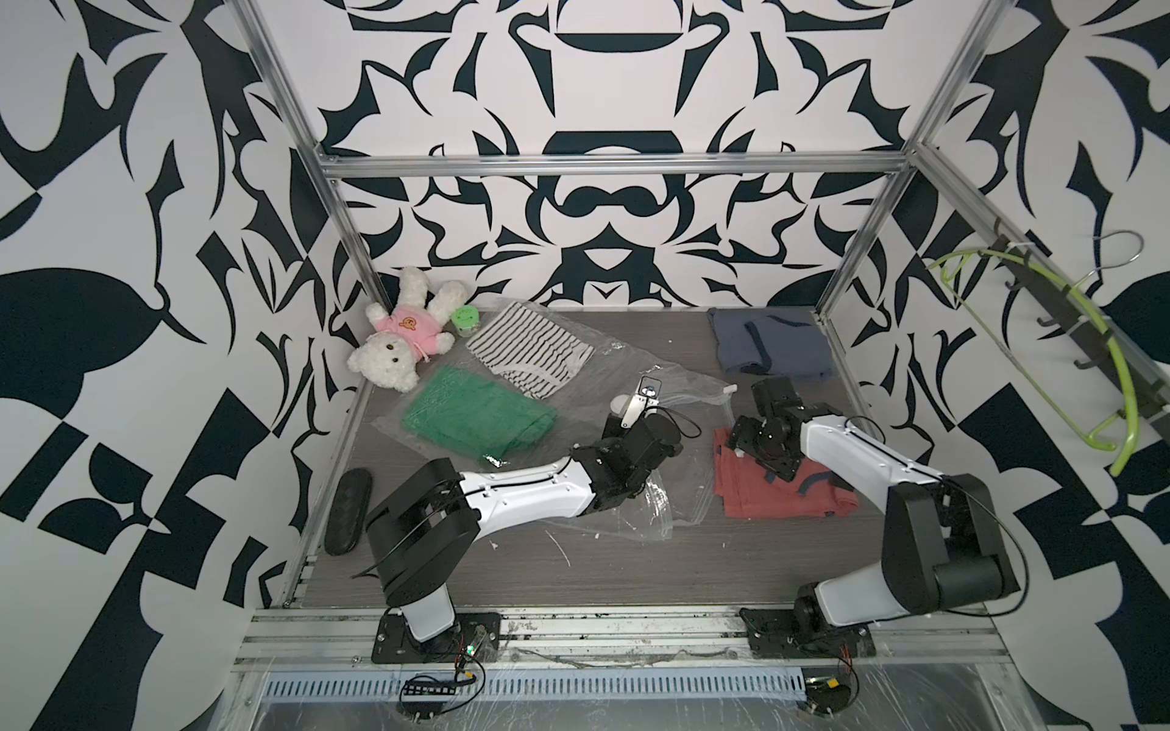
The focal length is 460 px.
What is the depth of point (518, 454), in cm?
95.0
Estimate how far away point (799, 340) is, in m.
1.134
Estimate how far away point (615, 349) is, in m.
1.128
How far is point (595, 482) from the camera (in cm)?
60.1
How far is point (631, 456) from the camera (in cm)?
63.1
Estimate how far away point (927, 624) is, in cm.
49.9
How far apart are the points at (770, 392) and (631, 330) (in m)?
0.473
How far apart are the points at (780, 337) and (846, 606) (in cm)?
67.2
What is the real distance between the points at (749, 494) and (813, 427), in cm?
31.9
